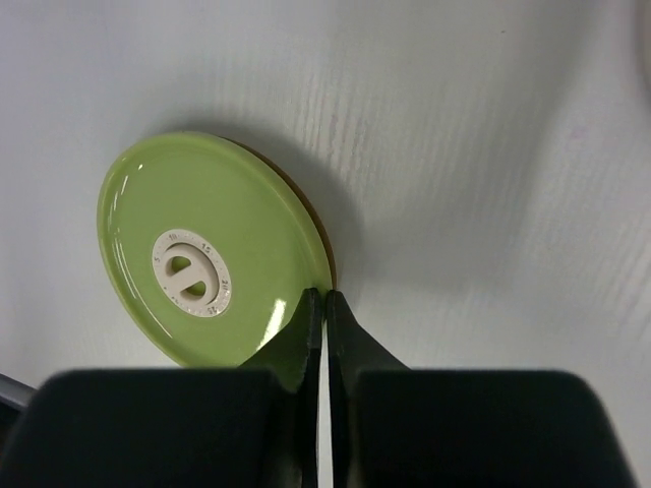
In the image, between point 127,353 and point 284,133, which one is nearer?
point 284,133

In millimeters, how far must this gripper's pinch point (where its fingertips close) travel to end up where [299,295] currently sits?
13

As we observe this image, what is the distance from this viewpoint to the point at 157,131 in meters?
0.17

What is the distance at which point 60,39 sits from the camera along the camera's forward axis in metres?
0.17

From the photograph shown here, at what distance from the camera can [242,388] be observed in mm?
33

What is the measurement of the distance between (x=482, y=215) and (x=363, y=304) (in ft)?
0.20

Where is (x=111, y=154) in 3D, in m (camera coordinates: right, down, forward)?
(-0.099, -0.043, 0.180)

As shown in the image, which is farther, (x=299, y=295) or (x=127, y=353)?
(x=127, y=353)

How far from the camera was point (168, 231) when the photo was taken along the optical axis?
0.17 metres

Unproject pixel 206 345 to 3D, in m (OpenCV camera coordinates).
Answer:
(-0.058, 0.046, 0.188)

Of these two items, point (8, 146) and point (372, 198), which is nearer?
point (372, 198)

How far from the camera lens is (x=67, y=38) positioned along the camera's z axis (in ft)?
0.54

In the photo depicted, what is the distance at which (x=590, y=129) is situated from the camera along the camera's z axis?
0.12m

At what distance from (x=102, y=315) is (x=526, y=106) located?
9.17 inches

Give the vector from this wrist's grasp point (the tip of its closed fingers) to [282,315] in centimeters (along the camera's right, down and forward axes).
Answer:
(-1.8, 0.8, 1.5)

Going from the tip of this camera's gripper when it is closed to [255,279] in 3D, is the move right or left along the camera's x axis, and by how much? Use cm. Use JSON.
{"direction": "left", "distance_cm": 2.8}

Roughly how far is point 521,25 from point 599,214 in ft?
0.20

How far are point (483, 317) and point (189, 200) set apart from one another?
12.5cm

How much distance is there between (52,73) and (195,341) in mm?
136

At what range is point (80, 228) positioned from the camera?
20.5 cm

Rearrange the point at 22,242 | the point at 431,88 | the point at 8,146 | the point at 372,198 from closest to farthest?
the point at 431,88, the point at 372,198, the point at 8,146, the point at 22,242

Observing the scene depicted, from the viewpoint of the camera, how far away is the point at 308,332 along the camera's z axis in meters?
0.10

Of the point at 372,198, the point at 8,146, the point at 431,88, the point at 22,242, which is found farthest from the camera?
the point at 22,242

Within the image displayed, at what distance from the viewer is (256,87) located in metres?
0.15

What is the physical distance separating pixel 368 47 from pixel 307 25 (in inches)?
0.88

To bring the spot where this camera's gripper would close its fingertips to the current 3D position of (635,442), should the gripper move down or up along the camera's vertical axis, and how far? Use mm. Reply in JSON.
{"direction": "down", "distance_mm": 55}

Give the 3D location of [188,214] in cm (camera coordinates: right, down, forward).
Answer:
(-5.9, -1.4, 16.5)
